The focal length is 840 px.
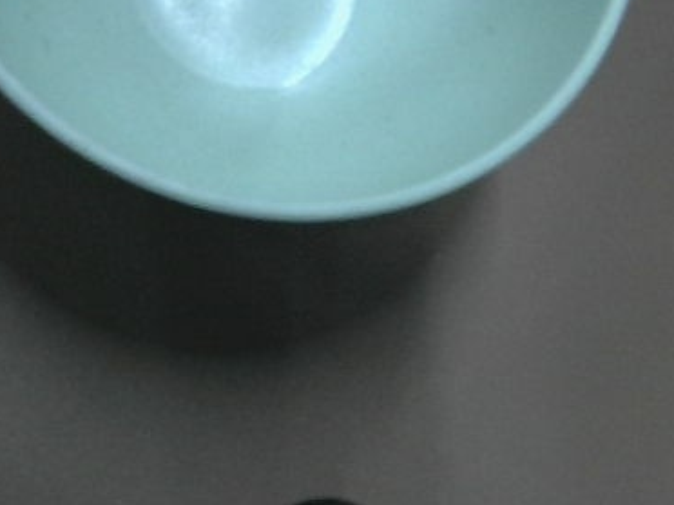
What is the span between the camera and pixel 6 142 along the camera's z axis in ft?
0.595

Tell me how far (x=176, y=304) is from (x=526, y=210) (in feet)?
0.291

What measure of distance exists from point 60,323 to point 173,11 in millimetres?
75

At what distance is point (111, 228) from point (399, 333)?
0.234 ft

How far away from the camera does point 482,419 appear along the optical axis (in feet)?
0.664

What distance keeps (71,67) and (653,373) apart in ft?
0.511

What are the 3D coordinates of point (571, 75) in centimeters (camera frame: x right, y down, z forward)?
(4.1, -3.1, 15.3)

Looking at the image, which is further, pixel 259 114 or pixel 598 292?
pixel 598 292

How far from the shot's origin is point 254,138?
0.185 meters

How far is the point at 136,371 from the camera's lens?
0.600ft

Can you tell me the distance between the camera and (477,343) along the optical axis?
0.204 m

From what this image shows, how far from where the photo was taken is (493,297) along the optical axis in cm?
20.7

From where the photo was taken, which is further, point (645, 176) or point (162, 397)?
point (645, 176)

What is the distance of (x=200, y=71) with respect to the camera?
190 millimetres

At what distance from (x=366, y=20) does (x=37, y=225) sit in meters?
0.090

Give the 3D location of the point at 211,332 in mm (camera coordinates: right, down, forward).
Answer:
(-29, 18, 188)

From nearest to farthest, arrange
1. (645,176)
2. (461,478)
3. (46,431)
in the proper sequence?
(46,431), (461,478), (645,176)

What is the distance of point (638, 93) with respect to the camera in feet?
0.732

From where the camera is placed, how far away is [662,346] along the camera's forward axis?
8.52 inches

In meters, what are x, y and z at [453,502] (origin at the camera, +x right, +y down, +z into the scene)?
(0.027, 0.059, 0.198)

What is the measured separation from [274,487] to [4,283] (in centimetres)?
7.6

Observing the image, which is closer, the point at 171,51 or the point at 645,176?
the point at 171,51

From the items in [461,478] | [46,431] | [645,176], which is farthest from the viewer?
[645,176]
